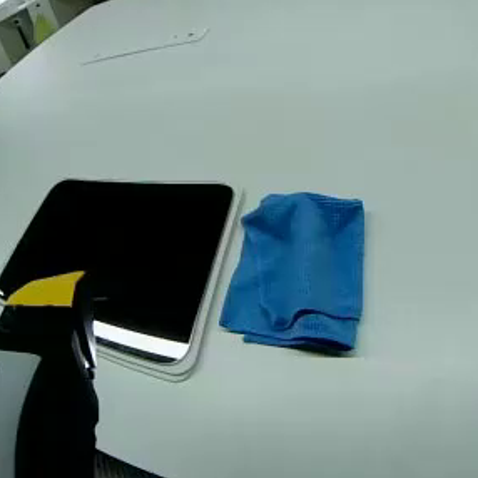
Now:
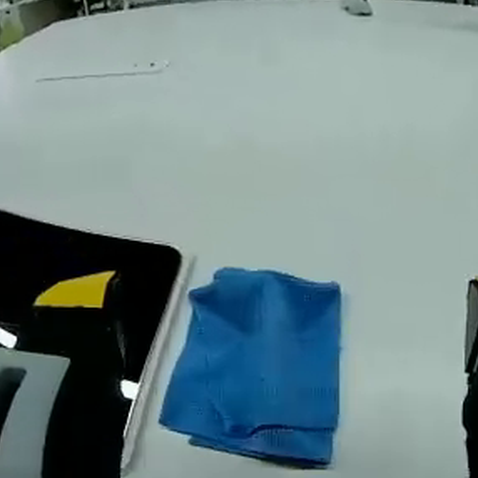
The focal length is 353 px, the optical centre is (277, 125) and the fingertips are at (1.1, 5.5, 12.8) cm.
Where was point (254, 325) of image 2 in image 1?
[293, 238]
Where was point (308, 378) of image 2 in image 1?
[337, 277]
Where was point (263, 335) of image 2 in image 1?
[300, 245]
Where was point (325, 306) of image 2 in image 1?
[350, 218]
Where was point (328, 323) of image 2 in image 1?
[353, 232]
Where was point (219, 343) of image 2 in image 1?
[266, 255]
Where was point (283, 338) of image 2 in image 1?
[316, 246]
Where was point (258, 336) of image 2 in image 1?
[296, 246]
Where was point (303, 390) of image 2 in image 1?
[333, 286]
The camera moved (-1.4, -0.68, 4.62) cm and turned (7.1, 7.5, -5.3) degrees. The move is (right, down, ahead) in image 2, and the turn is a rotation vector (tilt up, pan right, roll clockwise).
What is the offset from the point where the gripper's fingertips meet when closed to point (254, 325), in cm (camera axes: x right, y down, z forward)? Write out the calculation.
In image 1: (293, 238)
Lens distortion: too large to triangulate
Depth by eye ~ 16.7 cm
Right of the camera ~ -1.2 cm
Down from the camera ~ 10.7 cm
From the fingertips = (right, down, depth) - fingertips = (-1.2, 10.7, 16.7) - (1.1, 5.5, 12.8) = (-2.3, 5.2, 3.9) cm
Between the fingers? no
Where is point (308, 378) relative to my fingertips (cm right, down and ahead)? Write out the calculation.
In image 1: (337, 277)
Lens distortion: too large to triangulate
Depth by eye ~ 14.3 cm
Right of the camera ~ 1.5 cm
Down from the camera ~ 12.7 cm
From the fingertips = (right, down, depth) - fingertips = (1.5, 12.7, 14.3) - (1.1, 5.5, 12.8) = (0.4, 7.2, 1.5) cm
Between the fingers? no
